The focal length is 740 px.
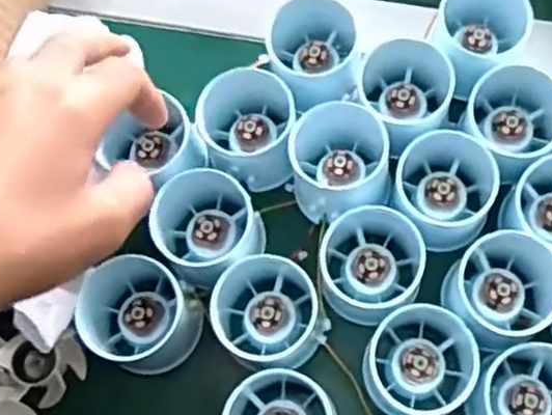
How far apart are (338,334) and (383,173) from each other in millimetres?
90

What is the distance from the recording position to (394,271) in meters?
0.389

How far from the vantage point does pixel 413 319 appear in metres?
0.390

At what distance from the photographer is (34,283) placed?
0.276m

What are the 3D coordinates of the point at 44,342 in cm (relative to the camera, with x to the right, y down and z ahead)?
(-11.6, 6.8, 38.5)

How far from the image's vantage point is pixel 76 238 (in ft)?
0.915

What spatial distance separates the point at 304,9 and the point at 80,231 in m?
0.200

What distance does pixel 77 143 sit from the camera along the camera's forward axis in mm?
289

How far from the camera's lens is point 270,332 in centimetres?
38.1

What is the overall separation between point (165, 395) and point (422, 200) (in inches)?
7.15

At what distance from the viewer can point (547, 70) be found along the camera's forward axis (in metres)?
0.450

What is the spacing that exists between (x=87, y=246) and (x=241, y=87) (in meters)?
0.168

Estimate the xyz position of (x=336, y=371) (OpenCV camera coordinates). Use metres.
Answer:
(0.033, 0.088, 0.398)

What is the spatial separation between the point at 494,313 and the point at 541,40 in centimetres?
18.7

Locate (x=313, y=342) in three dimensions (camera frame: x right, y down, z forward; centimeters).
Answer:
(2.1, 7.2, 39.4)

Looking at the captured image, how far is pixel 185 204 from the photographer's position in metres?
0.415

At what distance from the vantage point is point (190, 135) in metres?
0.397

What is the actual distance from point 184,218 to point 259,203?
43 millimetres

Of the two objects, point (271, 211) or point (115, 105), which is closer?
point (115, 105)
